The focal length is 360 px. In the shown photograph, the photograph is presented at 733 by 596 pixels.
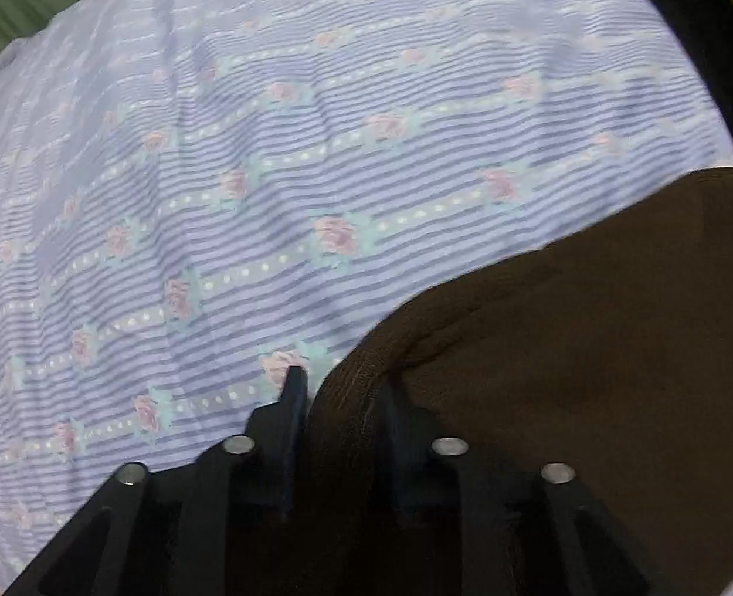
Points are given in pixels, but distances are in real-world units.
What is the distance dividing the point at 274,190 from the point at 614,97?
0.202m

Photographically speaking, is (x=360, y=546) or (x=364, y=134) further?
(x=364, y=134)

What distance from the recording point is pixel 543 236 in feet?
0.456

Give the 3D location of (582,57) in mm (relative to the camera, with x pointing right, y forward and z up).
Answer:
(143, 163, 152)

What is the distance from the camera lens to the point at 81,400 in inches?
5.46

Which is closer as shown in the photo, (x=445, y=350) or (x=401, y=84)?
(x=445, y=350)

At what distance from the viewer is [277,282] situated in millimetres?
143

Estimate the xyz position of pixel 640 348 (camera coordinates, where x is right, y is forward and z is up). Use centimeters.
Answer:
(11.8, 12.2, -2.2)

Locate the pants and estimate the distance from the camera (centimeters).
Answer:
(582,359), 12.0 centimeters

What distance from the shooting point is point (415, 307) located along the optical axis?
0.401ft

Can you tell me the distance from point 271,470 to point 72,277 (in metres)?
0.173

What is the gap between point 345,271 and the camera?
0.142m

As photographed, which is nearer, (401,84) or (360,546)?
(360,546)

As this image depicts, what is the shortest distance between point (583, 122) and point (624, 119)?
0.111 ft

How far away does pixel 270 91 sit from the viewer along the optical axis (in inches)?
6.63

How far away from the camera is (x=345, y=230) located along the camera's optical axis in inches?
5.75

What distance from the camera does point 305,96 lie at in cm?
16.7

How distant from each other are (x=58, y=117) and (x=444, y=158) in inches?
13.01
